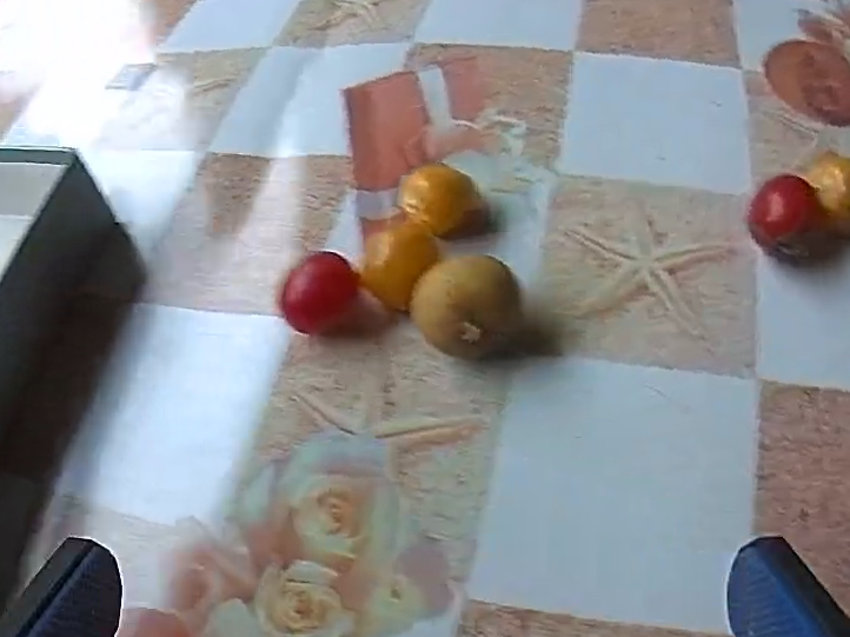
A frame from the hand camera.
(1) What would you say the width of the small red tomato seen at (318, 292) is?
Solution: I'd estimate 23 millimeters.
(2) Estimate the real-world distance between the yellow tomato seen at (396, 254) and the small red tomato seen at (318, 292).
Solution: About 23 millimeters, straight-line.
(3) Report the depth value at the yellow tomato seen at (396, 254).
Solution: 191 millimeters, roughly.
